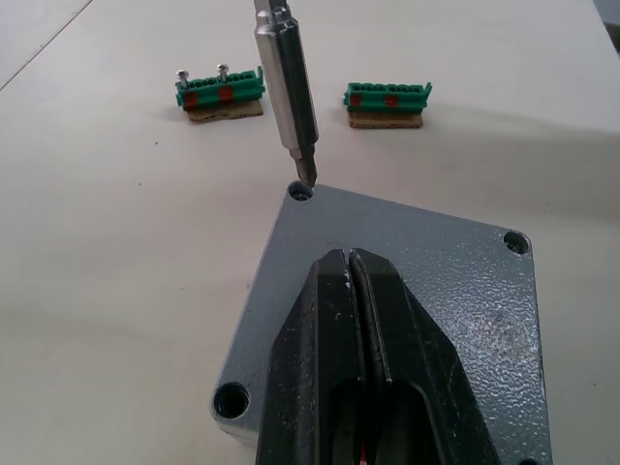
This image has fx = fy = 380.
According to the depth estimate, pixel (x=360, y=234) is 0.110 m from the camera.
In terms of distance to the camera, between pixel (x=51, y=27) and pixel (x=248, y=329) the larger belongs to pixel (x=51, y=27).
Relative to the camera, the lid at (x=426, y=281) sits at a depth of 0.104 m.
